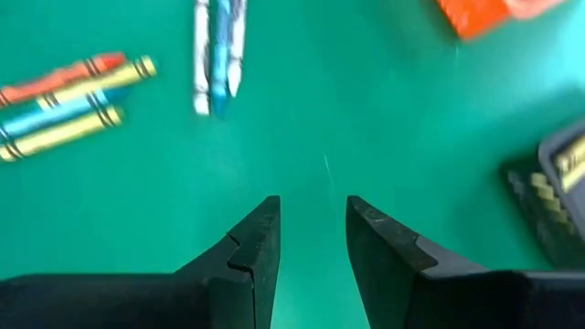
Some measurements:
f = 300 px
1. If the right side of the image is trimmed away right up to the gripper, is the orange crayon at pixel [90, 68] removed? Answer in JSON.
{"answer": "no"}
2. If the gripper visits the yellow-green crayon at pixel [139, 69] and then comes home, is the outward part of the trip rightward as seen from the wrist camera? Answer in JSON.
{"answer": "no"}
